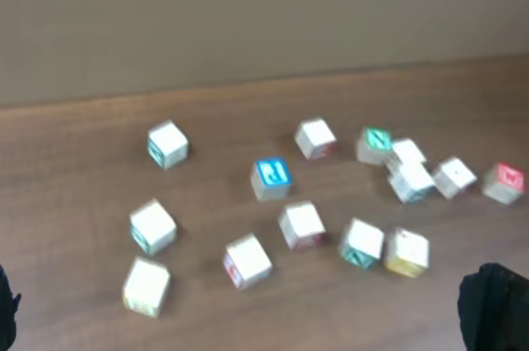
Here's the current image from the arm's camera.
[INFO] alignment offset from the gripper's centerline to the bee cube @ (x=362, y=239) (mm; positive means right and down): (112, 229)
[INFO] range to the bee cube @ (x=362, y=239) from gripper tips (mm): 384
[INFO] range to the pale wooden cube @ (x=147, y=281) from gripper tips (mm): 325
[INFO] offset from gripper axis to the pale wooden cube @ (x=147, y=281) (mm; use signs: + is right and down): (-81, 220)
